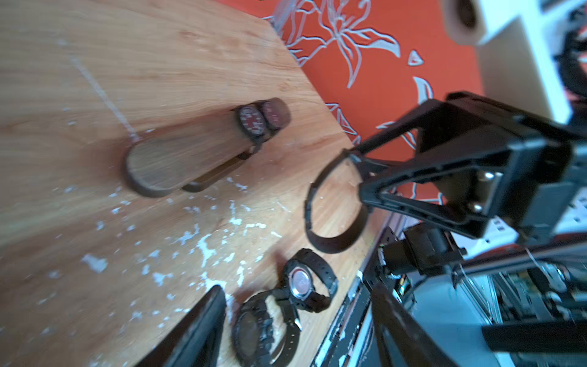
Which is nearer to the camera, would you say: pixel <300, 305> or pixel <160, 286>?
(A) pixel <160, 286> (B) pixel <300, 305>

A

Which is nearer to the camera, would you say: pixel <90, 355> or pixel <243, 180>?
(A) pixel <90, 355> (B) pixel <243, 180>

A

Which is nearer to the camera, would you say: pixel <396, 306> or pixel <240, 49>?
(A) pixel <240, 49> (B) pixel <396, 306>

B

